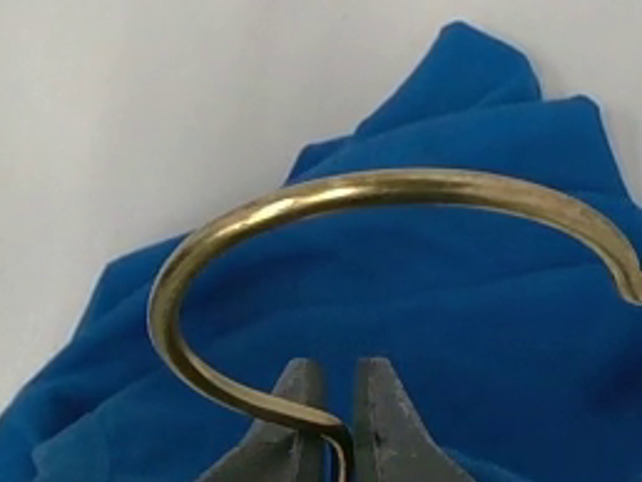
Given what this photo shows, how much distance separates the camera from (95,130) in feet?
1.452

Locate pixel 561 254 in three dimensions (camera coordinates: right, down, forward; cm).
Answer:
(8.9, 0.5, 35.5)

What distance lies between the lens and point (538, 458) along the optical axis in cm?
34.3

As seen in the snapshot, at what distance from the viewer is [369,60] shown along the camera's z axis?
1.363ft

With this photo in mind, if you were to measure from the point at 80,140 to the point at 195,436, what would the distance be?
0.543 ft

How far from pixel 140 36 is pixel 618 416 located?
0.872 ft

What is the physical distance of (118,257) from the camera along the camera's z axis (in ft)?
1.397

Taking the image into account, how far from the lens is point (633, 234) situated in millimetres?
345

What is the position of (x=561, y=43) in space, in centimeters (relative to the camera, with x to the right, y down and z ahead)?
(9.9, -8.1, 39.5)

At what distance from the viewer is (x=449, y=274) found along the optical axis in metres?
0.363

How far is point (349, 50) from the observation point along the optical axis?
1.375ft

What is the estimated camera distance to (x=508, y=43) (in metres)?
0.383

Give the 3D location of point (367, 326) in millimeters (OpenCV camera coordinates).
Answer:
(18, 32, 366)

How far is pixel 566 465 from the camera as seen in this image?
0.338 m

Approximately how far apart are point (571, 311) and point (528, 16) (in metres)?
0.131

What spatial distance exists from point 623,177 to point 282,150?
14.1 centimetres
